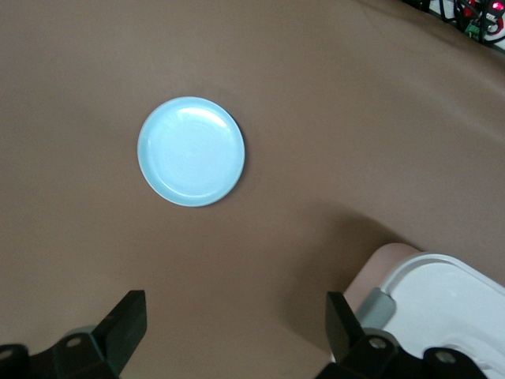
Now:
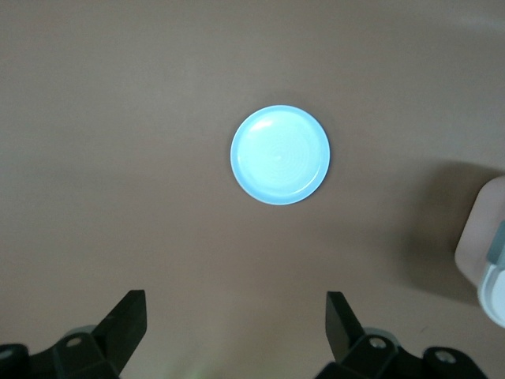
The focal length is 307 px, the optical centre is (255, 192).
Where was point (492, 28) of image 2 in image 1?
[429, 98]
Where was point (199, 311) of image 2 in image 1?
[61, 292]
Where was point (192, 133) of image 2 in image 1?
[108, 98]
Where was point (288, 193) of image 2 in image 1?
[190, 194]
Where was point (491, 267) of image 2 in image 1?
hidden
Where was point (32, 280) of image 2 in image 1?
out of view
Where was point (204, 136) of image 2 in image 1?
[120, 105]
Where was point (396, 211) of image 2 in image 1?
[293, 246]
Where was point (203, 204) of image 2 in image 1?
[99, 178]
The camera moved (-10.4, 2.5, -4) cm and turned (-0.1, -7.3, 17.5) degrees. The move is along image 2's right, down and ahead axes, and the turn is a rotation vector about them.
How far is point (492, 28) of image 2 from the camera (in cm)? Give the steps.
Match in image 1: (429, 98)
Lens distortion: small
Corrected for the turn = (429, 98) rotated by (0.1, 7.3, -17.5) degrees = (444, 32)
Parallax in x = 444 - 492 = -48 px
Pixels from centre = 444 - 255 = 189 px
Depth = (focal length × move right - pixels from centre × move ahead) / parallax = (307 × (-10.4) - 189 × (-4)) / (-48) = (-3192.8 - (-756)) / (-48) = -2436.8 / (-48) = 50.8 cm
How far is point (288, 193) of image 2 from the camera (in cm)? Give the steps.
Match in image 1: (190, 194)
Lens distortion: small
Corrected for the turn = (190, 194) rotated by (0.1, 7.3, -17.5) degrees = (233, 207)
Parallax in x = 233 - 288 = -55 px
Pixels from centre = 233 - 255 = -22 px
Depth = (focal length × move right - pixels from centre × move ahead) / parallax = (307 × (-10.4) - (-22) × (-4)) / (-55) = (-3192.8 - 88) / (-55) = -3280.8 / (-55) = 59.7 cm
